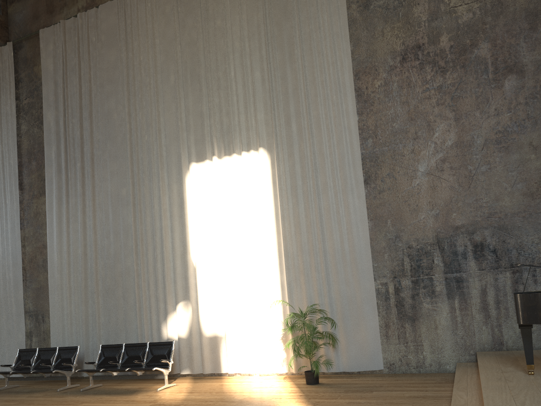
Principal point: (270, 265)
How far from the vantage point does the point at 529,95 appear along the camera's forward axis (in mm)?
7480

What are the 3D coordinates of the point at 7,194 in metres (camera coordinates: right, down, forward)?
(-6.74, -1.82, 11.88)

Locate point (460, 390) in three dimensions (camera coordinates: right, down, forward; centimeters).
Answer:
(231, 151, 562)

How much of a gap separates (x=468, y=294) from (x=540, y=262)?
45.8 inches

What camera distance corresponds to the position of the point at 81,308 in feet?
35.0

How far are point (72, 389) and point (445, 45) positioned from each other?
9.45 m

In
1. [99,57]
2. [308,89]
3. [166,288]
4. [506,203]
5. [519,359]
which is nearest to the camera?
[519,359]

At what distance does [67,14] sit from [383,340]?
10.9 meters

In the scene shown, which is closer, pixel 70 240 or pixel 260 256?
pixel 260 256

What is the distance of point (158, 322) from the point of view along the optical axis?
32.4 ft

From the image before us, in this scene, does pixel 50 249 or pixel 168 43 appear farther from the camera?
pixel 50 249

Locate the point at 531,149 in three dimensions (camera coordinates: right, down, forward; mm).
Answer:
(4185, -1856, 7438)

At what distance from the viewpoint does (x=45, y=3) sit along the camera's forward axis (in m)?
11.9

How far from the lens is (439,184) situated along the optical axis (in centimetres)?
796

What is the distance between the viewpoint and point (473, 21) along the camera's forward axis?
25.8 ft

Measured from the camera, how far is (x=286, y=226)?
8861 millimetres

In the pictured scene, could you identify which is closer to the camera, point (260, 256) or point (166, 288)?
point (260, 256)

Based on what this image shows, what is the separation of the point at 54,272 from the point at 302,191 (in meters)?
6.43

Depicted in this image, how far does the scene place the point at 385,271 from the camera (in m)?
8.25

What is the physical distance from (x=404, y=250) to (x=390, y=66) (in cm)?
334

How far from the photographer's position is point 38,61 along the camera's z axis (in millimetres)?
11880

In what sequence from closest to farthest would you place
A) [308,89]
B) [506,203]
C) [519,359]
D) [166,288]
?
1. [519,359]
2. [506,203]
3. [308,89]
4. [166,288]

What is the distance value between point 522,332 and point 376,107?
192 inches
